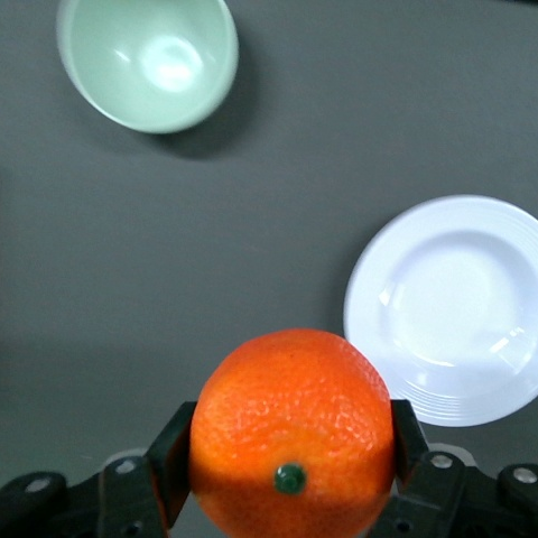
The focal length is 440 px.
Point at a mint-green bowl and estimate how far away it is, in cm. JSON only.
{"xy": [154, 62], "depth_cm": 38.4}
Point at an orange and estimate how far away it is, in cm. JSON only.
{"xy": [293, 434], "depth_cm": 12.3}
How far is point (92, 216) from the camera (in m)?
0.41
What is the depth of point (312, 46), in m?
0.40
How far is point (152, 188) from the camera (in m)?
0.41
